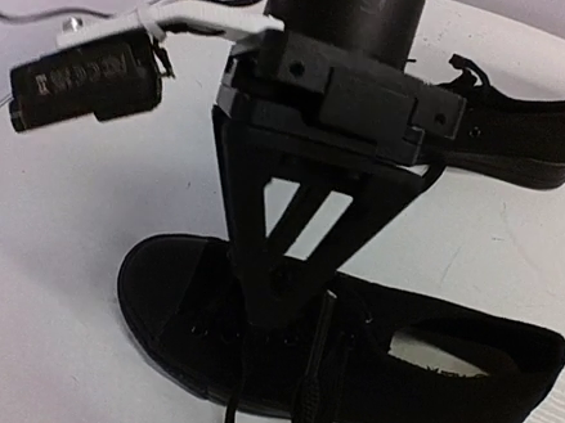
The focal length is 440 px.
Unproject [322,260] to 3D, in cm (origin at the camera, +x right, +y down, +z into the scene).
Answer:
(1.4, 1.8, 15.7)

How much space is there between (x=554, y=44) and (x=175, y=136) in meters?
0.496

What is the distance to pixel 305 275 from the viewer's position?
0.523 ft

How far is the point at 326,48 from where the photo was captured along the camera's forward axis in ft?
0.368

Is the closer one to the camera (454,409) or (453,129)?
(453,129)

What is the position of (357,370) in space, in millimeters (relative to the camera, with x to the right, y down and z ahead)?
(35, 74, 193)

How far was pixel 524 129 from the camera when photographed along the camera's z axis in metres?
0.294

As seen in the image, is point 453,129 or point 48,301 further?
point 48,301

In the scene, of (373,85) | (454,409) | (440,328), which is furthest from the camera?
(440,328)

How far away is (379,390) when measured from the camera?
190mm

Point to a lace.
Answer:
(317, 369)

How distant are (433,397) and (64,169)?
1.171 feet

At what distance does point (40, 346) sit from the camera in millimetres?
259

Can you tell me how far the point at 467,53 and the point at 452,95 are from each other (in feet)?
1.330

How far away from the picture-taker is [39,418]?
226mm

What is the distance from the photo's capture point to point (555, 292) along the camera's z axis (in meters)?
0.257

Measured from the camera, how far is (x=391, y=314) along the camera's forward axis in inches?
8.18

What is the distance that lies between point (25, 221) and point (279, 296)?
0.283m
